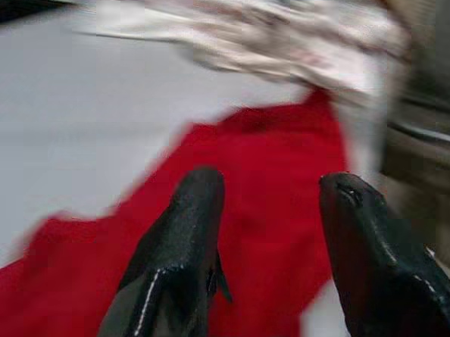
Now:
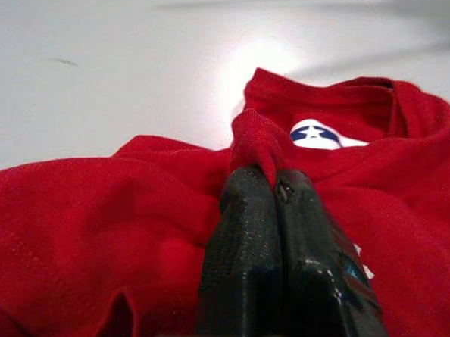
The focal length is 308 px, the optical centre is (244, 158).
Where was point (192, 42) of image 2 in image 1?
[124, 99]
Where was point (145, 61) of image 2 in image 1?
[88, 104]
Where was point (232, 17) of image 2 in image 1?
[155, 91]
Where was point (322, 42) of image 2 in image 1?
[203, 113]
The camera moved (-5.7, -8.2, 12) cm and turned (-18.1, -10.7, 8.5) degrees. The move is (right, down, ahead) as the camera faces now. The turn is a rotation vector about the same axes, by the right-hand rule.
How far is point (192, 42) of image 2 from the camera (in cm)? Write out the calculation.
Same point in image 1: (124, 99)
Lens distortion: small
With the camera's turn undone = (124, 99) rotated by (18.1, 10.7, -8.5) degrees = (163, 11)
Parallax in y = 11 − 42 = -31 px
Pixels from centre = 11 − 158 = -147 px
Depth = (focal length × move down − pixels from centre × move ahead) ÷ parallax = (308 × (-8.2) − (-147) × 12) ÷ (-31) = (-2525.6 − (-1764)) ÷ (-31) = -761.6 ÷ (-31) = 24.6 cm
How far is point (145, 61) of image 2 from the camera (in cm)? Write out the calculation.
Same point in image 1: (88, 104)
Lens distortion: small
With the camera's turn undone = (88, 104) rotated by (18.1, 10.7, -8.5) degrees = (130, 24)
Parallax in y = 24 − 61 = -37 px
Pixels from centre = 24 − 158 = -134 px
Depth = (focal length × move down − pixels from centre × move ahead) ÷ parallax = (308 × (-8.2) − (-134) × 12) ÷ (-37) = (-2525.6 − (-1608)) ÷ (-37) = -917.6 ÷ (-37) = 24.8 cm
